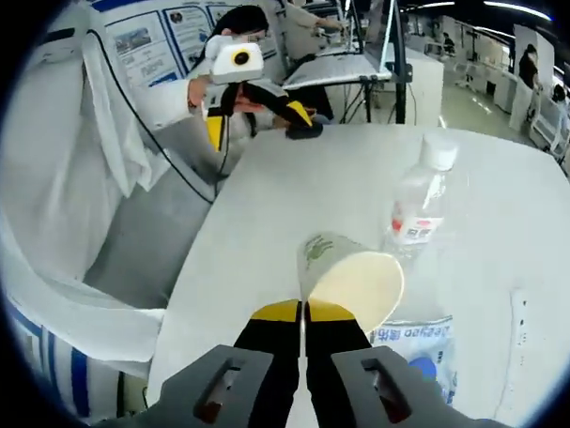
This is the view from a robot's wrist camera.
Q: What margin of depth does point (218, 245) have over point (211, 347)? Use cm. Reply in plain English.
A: Relative to point (211, 347), point (218, 245) is further back by 11.4 cm.
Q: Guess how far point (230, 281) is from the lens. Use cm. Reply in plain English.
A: Point (230, 281) lies at roughly 28.9 cm from the camera.
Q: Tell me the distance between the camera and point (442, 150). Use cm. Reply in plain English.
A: Looking through the camera, point (442, 150) is about 10.9 cm away.
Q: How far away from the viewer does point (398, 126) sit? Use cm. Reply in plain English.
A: The distance between the camera and point (398, 126) comes out to 42.5 cm.
